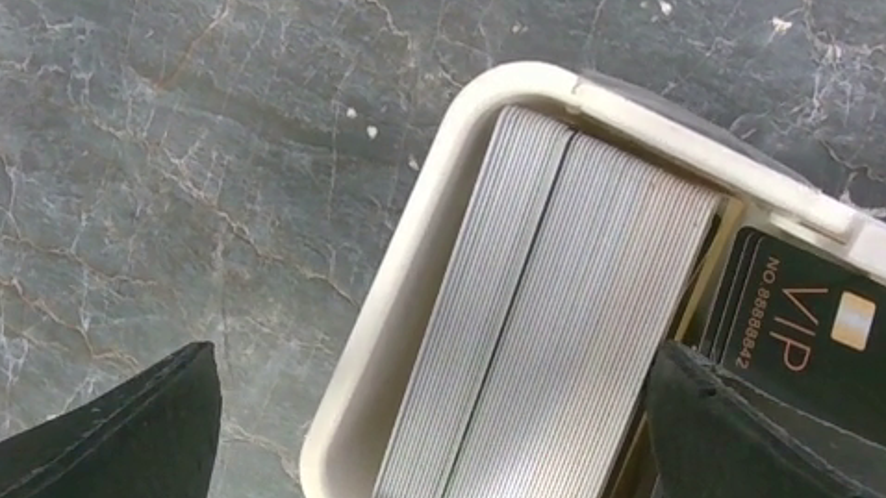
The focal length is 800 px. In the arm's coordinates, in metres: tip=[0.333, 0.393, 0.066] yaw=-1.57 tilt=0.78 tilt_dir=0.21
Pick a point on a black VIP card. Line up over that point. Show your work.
Black VIP card: pixel (835, 343)
Going straight down, the gripper lands at: (436, 352)
Error right in the image ≈ 0.076 m
Error up in the image ≈ 0.001 m
Image right, in the arm's axes = (cos(yaw), sin(yaw)) = (cos(-1.57), sin(-1.57)) = (0.001, -1.000)
Image up, in the arm's axes = (-sin(yaw), cos(yaw)) = (1.000, 0.001)
Move = error right × image right + error up × image up = 0.076 × (0.001, -1.000) + 0.001 × (1.000, 0.001) = (0.001, -0.076) m
New position = tip + move = (0.333, 0.393) + (0.001, -0.076) = (0.334, 0.317) m
Distance to move = √(0.001² + (-0.076)²) = 0.076 m
Already lined up (within 0.02 m)? 0.076 ≥ 0.02, so no
